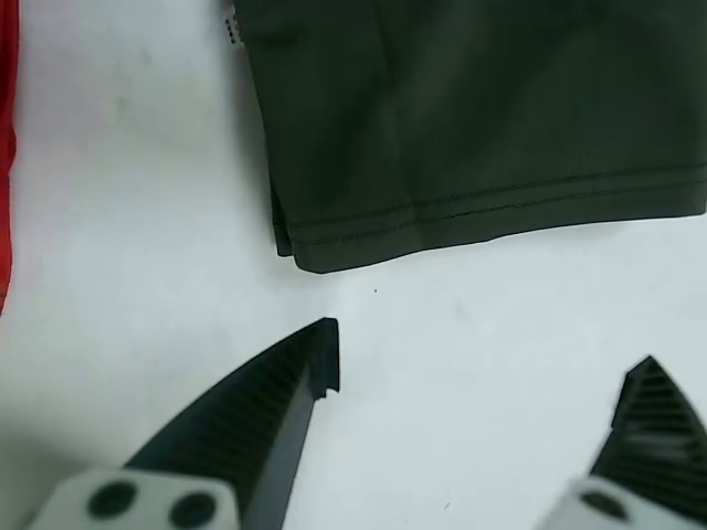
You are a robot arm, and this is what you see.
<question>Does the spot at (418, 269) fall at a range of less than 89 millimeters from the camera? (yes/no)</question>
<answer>No</answer>
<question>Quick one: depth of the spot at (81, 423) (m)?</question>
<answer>About 0.206 meters</answer>
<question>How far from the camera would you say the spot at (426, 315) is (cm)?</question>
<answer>About 20.6 centimeters</answer>
